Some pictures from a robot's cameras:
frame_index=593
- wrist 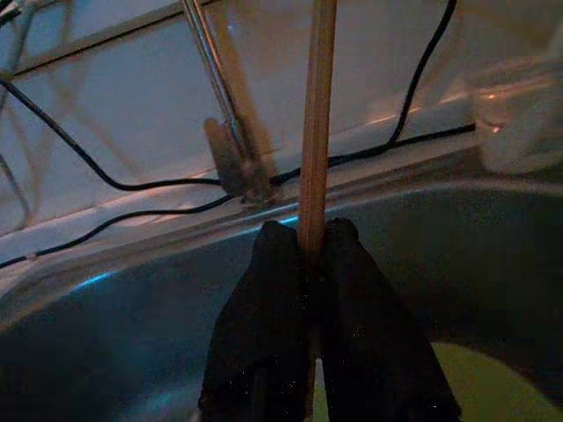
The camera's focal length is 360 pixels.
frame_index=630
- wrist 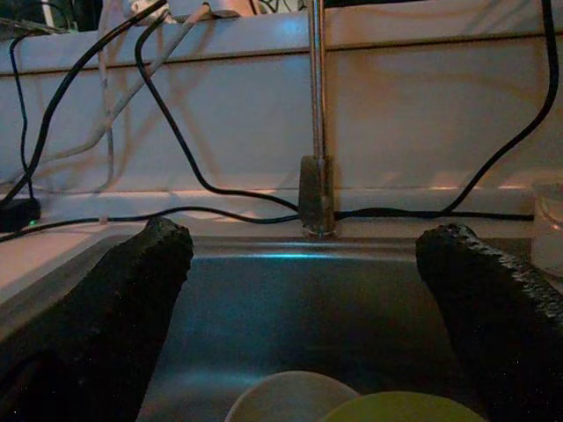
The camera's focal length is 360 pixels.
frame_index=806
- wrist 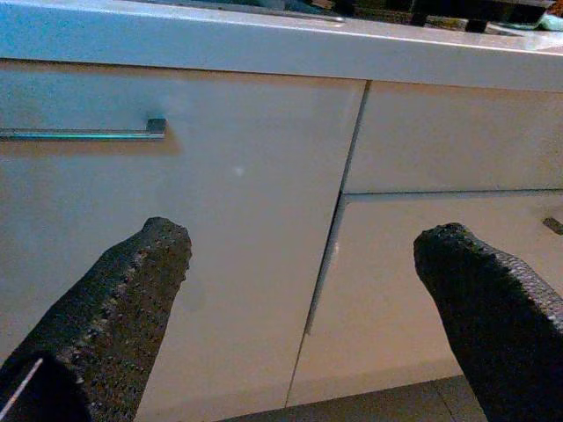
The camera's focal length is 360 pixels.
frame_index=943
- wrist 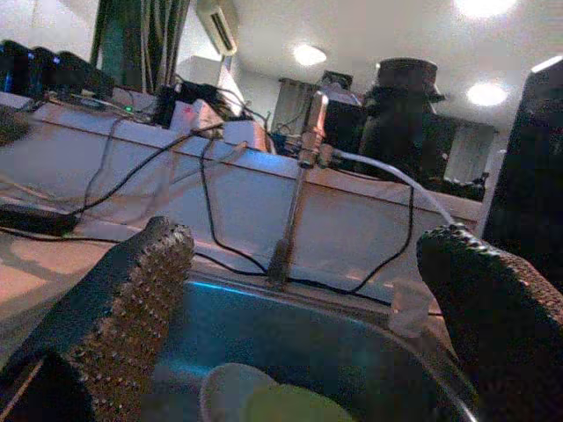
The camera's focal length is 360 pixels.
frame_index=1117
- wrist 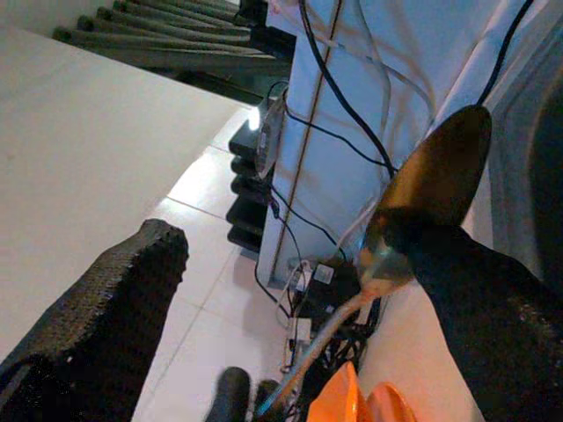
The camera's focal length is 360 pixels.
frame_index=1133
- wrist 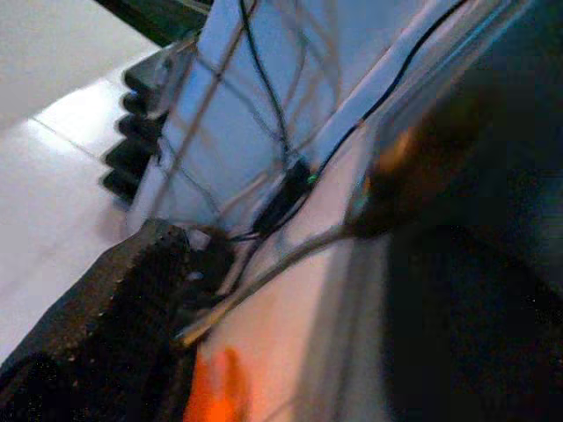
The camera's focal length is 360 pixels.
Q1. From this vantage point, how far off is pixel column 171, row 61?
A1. 44.9cm

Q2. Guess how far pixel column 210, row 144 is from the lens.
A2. 57.1cm

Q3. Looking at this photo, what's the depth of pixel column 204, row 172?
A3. 62.1cm

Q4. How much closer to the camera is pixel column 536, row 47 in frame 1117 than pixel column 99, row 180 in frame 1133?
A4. 50.6cm

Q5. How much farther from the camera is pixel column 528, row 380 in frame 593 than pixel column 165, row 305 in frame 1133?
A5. 18.0cm

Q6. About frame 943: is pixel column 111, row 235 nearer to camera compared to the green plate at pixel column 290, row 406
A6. no

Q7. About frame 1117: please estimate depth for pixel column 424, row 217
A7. 9.9cm

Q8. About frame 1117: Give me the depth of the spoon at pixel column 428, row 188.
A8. 9.8cm

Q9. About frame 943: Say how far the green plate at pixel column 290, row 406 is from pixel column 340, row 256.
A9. 26.9cm

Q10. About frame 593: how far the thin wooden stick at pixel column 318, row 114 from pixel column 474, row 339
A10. 28.1cm

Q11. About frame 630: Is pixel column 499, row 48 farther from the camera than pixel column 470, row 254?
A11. yes

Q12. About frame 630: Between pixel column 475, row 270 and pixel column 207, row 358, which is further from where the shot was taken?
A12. pixel column 207, row 358

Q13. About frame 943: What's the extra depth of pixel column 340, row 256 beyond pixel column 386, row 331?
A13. 11.2cm

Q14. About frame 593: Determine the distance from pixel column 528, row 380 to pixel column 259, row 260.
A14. 28.5cm

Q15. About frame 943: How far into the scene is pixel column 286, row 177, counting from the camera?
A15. 66.0cm

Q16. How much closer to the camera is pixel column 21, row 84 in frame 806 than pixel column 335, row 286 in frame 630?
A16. 9.3cm

